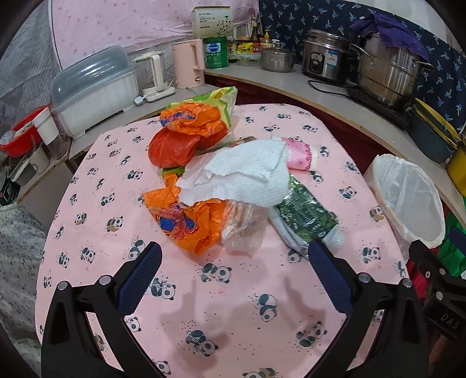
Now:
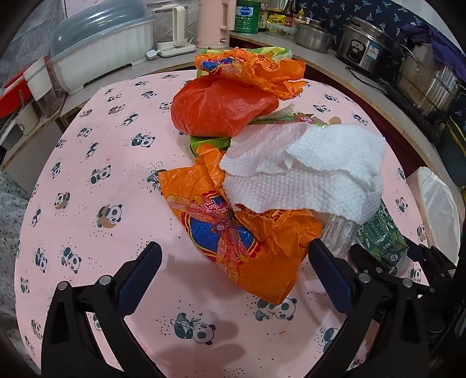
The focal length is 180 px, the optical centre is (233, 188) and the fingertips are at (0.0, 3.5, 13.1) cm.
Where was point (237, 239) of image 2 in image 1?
[185, 225]
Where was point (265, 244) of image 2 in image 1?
[197, 224]
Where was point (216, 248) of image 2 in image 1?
[172, 230]
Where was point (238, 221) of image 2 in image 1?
[186, 215]
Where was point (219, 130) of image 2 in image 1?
[172, 163]
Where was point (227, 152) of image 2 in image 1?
[182, 176]
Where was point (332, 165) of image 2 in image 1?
[232, 171]
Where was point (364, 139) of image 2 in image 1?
[264, 148]
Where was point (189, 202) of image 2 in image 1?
[160, 209]
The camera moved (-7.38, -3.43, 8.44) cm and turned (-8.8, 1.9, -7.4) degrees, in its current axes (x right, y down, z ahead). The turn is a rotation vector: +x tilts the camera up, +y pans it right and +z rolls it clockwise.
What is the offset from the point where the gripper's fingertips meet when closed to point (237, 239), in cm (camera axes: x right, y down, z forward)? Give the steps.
Same point in image 1: (185, 225)
Lens distortion: too large to triangulate
Depth by eye ≈ 13.2 cm
Right of the camera ≈ 0.3 cm
Down from the camera ≈ 3.9 cm
Offset = (right, down, depth) - fingertips = (0.3, 3.9, 13.2) - (0.0, 3.5, 13.1) = (0.3, 0.4, 0.1) cm
Between the fingers? yes
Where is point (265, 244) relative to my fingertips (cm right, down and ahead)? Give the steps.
Same point in image 1: (197, 224)
Lens distortion: small
With the camera's turn undone = (197, 224) rotated by (8.8, -1.9, 7.4) degrees = (189, 191)
Parallax in x = 189 - 265 = -76 px
Pixels from centre = 189 - 233 = -44 px
Depth = (focal length * move right - pixels from centre * move ahead) / parallax = (180 * (-7.38) - (-44) * 8.44) / (-76) = (-1328.4 - (-371.36)) / (-76) = -957.04 / (-76) = 12.6 cm
Right of the camera ≈ 2.3 cm
Down from the camera ≈ 4.1 cm
Offset = (right, down, depth) - fingertips = (2.3, 4.1, 12.6) - (0.0, 3.5, 13.1) = (2.3, 0.6, -0.5) cm
Between the fingers? maybe
